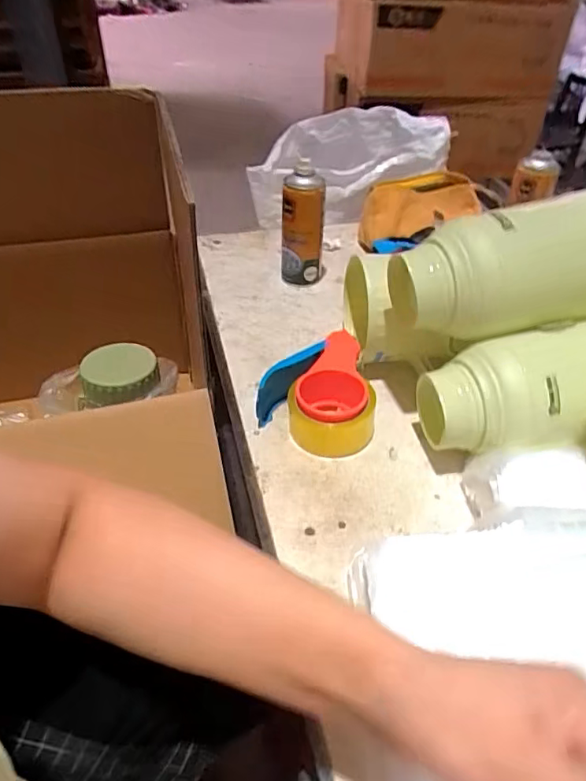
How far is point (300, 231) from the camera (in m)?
0.80
